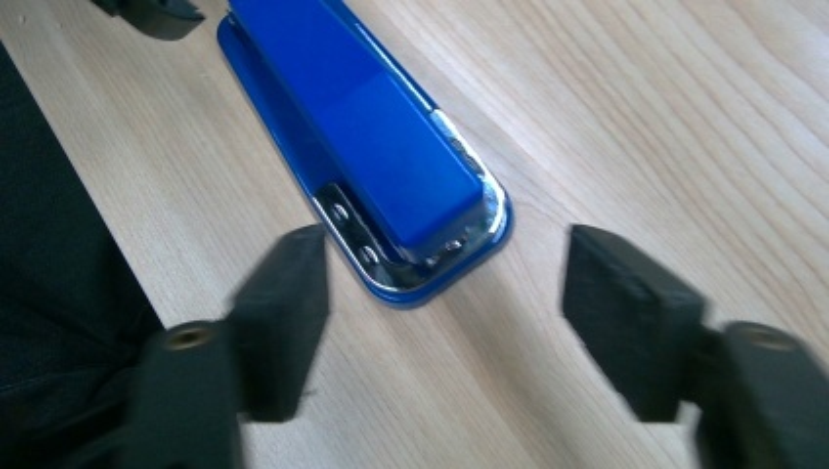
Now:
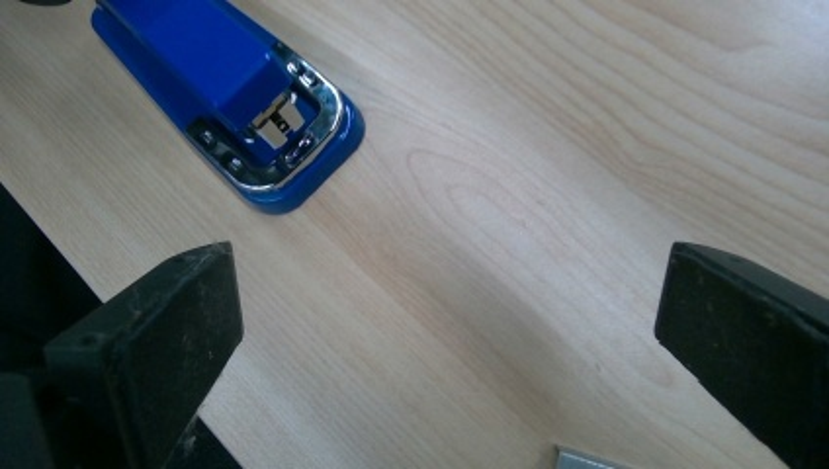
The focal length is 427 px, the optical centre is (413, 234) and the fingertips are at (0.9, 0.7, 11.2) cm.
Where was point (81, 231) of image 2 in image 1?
[171, 276]
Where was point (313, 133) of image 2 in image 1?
[467, 237]
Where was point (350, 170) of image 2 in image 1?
[490, 274]
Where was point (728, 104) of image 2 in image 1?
out of view
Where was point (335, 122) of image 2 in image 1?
[492, 227]
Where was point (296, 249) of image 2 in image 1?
[413, 354]
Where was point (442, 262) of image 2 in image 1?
[581, 409]
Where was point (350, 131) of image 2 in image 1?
[503, 235]
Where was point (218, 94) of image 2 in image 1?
[406, 227]
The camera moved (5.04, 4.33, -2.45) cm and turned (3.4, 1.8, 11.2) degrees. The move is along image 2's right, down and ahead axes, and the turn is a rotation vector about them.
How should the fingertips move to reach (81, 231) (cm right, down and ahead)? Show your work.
Match in image 1: (171, 276)
Lens distortion: small
With the camera's turn undone = (171, 276) rotated by (-3.4, -1.8, -11.2) degrees = (166, 352)
Disparity in y = 352 − 231 = 121 px
Pixels from centre = 352 − 234 = 118 px
Depth = (focal length × move down − pixels from centre × move ahead) ÷ disparity = (427 × 4.33 − 118 × (-2.45)) ÷ 121 = (1848.91 − (-289.1)) ÷ 121 = 2138.01 ÷ 121 = 17.7 cm
Right of the camera ≈ -14.0 cm
Down from the camera ≈ -0.1 cm
Offset = (right, down, depth) − fingertips = (-14.0, -0.1, 17.7) − (0.9, 0.7, 11.2) = (-14.9, -0.8, 6.5) cm
Between the fingers? no
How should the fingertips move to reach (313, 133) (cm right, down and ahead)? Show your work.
Match in image 1: (467, 237)
Lens distortion: small
With the camera's turn undone = (467, 237) rotated by (-3.4, -1.8, -11.2) degrees = (456, 253)
Disparity in x = 456 − 313 = 143 px
Pixels from centre = 456 − 413 = 43 px
Depth = (focal length × move right − pixels from centre × move ahead) ÷ disparity = (427 × 5.04 − 43 × (-2.45)) ÷ 143 = (2152.08 − (-105.35)) ÷ 143 = 2257.43 ÷ 143 = 15.8 cm
Right of the camera = (x − centre x) × depth ÷ focal length = (313 − 413) × 15.8 ÷ 427 = -3.7 cm
Down from the camera = (y − centre y) × depth ÷ focal length = (133 − 234) × 15.8 ÷ 427 = -3.7 cm
Offset = (right, down, depth) − fingertips = (-3.7, -3.7, 15.8) − (0.9, 0.7, 11.2) = (-4.6, -4.4, 4.6) cm
Between the fingers? no
